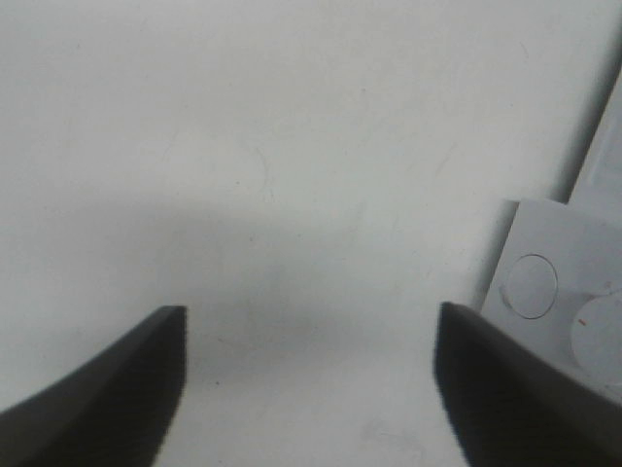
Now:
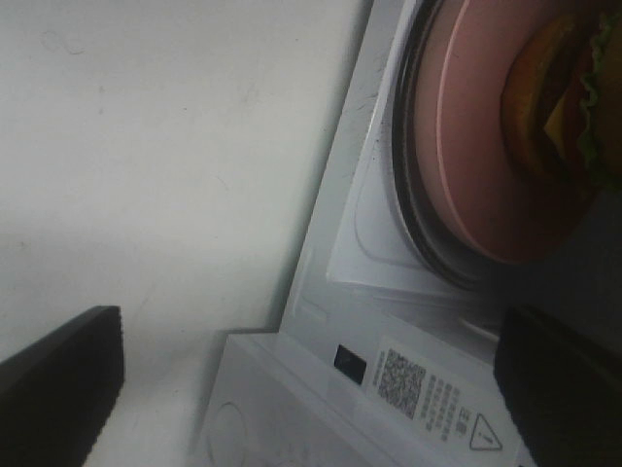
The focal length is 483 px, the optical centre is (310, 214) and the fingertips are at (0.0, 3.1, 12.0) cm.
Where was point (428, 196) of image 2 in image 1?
out of view
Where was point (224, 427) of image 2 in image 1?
[523, 277]
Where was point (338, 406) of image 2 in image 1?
out of view
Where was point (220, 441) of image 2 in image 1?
[518, 289]
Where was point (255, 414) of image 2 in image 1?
[569, 258]
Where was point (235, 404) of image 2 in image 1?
[538, 254]
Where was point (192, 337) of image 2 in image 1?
[482, 200]
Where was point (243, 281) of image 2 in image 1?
[532, 150]
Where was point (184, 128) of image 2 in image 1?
out of view
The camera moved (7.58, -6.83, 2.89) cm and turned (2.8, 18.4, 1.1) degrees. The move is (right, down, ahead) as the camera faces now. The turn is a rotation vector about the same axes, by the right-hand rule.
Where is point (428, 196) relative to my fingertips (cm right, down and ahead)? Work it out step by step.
Same point in image 1: out of view, so can't triangulate
Depth: about 30.2 cm
Right of the camera = (x - centre x) * depth / focal length = (428 - 310) * 30.2 / 483 = 7.4 cm
Down from the camera = (y - centre y) * depth / focal length = (196 - 214) * 30.2 / 483 = -1.1 cm
Offset = (right, down, depth) - fingertips = (7.4, -1.1, 30.2) - (0.0, 3.1, 12.0) = (7.4, -4.2, 18.2) cm
Between the fingers? no
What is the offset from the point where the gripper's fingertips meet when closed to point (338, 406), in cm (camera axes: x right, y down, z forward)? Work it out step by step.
Same point in image 1: out of view, so can't triangulate
Depth: about 21.5 cm
Right of the camera = (x - centre x) * depth / focal length = (338 - 310) * 21.5 / 483 = 1.2 cm
Down from the camera = (y - centre y) * depth / focal length = (406 - 214) * 21.5 / 483 = 8.5 cm
Offset = (right, down, depth) - fingertips = (1.2, 8.5, 21.5) - (0.0, 3.1, 12.0) = (1.2, 5.4, 9.5) cm
Between the fingers? no
